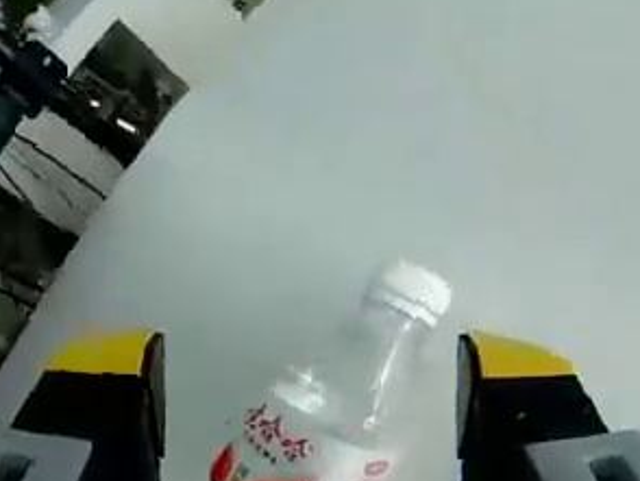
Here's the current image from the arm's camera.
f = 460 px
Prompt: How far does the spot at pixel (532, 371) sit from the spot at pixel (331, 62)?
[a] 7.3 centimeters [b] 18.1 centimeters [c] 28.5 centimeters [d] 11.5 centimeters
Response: c

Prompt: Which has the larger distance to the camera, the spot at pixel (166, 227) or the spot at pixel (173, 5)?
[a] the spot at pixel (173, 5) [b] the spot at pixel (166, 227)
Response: a

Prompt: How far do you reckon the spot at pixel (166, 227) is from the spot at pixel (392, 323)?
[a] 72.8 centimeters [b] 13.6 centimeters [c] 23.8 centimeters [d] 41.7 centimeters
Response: c

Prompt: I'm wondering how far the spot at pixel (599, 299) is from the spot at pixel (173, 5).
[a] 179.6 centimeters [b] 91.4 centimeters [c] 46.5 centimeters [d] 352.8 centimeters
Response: a

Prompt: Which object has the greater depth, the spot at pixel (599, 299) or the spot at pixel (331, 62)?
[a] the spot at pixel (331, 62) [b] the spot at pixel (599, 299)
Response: a

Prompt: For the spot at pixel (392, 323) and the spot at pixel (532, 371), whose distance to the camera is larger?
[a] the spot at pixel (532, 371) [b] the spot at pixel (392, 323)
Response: b

